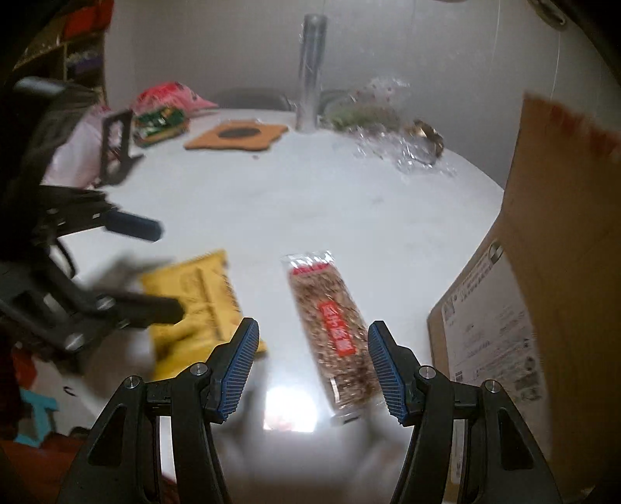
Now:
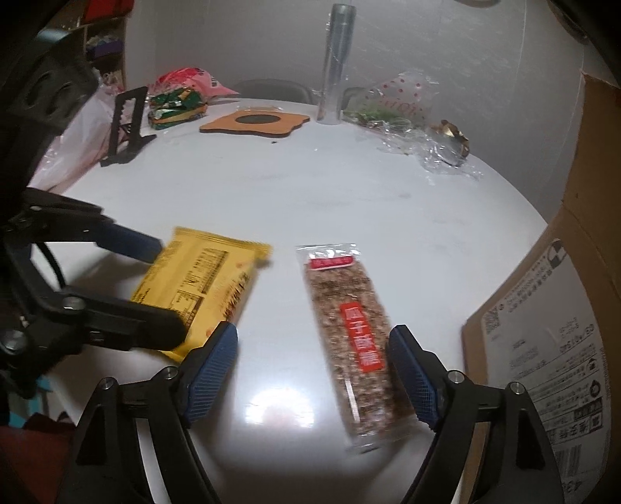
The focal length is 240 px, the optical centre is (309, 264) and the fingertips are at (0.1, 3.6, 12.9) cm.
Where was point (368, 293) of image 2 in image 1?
[342, 293]
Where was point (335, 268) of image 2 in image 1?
[314, 274]
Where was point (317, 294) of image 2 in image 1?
[299, 295]
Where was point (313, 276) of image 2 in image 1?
[295, 281]
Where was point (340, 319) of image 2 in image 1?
[319, 315]
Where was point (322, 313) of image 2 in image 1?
[304, 311]
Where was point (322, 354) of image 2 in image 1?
[306, 344]
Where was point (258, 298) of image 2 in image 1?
[251, 302]
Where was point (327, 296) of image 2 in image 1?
[307, 297]
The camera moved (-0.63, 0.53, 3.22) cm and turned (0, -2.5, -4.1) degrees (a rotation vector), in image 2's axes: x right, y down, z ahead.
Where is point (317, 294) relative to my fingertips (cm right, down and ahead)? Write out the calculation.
In image 1: (299, 295)
Lens distortion: small
With the camera's turn undone = (299, 295) rotated by (0, 2.5, 4.1) degrees = (307, 295)
Disparity in x = 307 - 317 = -10 px
Pixels from centre = 307 - 309 = -2 px
Depth = (focal length * move right - pixels from centre * move ahead) / disparity = (240 * (-0.63) - (-2) * 3.22) / (-10) = (-151.2 - (-6.44)) / (-10) = -144.76 / (-10) = 14.5 cm
Right of the camera = (x - centre x) * depth / focal length = (317 - 309) * 14.5 / 240 = 0.5 cm
Down from the camera = (y - centre y) * depth / focal length = (294 - 264) * 14.5 / 240 = 1.8 cm
Offset = (right, down, depth) - fingertips = (0.5, 1.8, 14.5) - (0.1, 3.6, 12.9) = (0.4, -1.8, 1.6) cm
If I closed now, would that point be between the fingertips? no
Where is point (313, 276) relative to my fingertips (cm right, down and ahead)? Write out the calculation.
In image 1: (295, 281)
Lens distortion: small
With the camera's turn undone = (295, 281) rotated by (0, 2.5, 4.1) degrees = (304, 280)
Disparity in x = 304 - 313 = -9 px, too small to triangulate
Estimated depth: about 15.5 cm
Right of the camera = (x - centre x) * depth / focal length = (313 - 309) * 15.5 / 240 = 0.3 cm
Down from the camera = (y - centre y) * depth / focal length = (276 - 264) * 15.5 / 240 = 0.8 cm
Offset = (right, down, depth) - fingertips = (0.3, 0.8, 15.5) - (0.1, 3.6, 12.9) = (0.2, -2.8, 2.6) cm
If I closed now, would that point be between the fingertips? no
